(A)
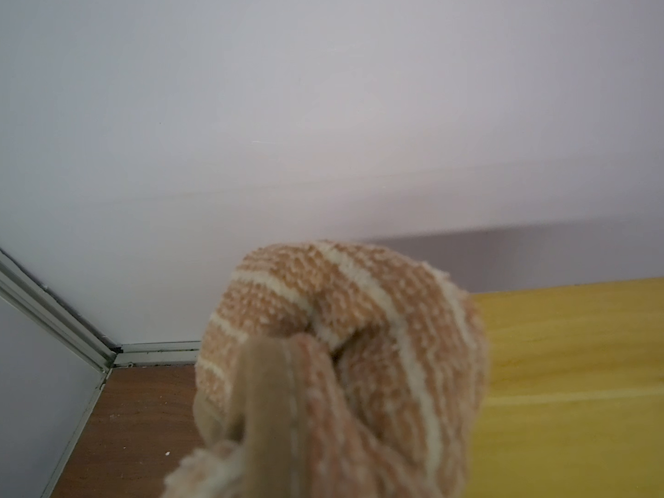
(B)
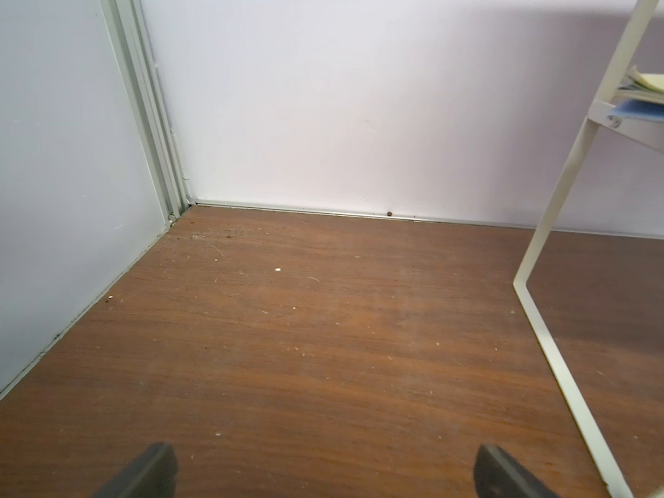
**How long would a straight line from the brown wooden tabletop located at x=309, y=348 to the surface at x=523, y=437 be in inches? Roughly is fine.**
approx 7 in

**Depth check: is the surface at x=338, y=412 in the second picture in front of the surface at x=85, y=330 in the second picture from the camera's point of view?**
Yes.

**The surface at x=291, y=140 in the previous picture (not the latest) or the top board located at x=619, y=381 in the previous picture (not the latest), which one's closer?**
The closer one is the top board located at x=619, y=381 in the previous picture (not the latest).

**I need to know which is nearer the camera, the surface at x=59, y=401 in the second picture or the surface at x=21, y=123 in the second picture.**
Going with the surface at x=59, y=401 in the second picture.

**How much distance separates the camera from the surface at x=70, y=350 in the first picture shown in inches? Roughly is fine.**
It's about 19 in away.

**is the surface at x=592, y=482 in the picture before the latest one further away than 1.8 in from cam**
Yes.

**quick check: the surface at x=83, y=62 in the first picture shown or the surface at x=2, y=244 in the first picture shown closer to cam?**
The surface at x=83, y=62 in the first picture shown, I think.

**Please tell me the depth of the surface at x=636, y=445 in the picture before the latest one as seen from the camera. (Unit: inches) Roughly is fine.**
It's about 4 in away.

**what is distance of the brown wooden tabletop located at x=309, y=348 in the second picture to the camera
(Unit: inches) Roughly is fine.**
About 11 in.

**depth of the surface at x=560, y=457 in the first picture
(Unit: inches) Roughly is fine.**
Somewhere near 4 in.

